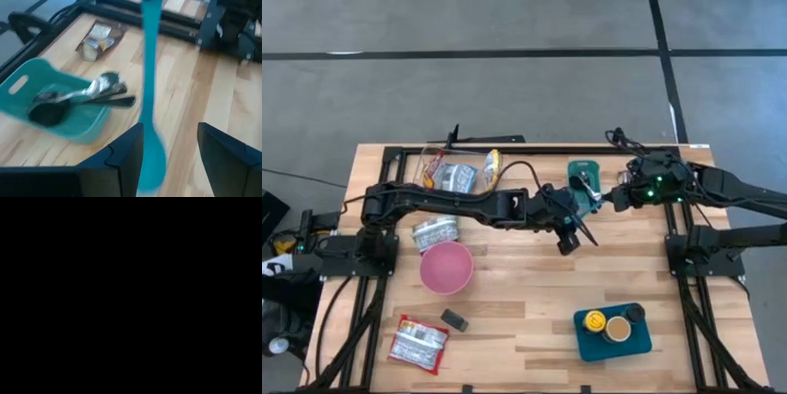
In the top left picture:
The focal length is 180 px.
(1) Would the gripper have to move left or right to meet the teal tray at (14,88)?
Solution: Looks like left.
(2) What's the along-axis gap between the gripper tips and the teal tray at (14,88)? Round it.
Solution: Around 17 centimetres forward.
